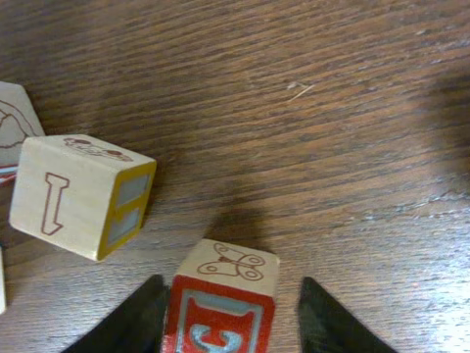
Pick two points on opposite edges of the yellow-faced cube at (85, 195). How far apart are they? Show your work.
True size ≈ 4.2 cm
Endpoints: (18, 173), (143, 215)
Size in the image = √((143 - 18)² + (215 - 173)²) = 132 px
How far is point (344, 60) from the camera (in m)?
0.105
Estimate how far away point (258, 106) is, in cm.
11.2
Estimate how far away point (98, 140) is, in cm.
11.7
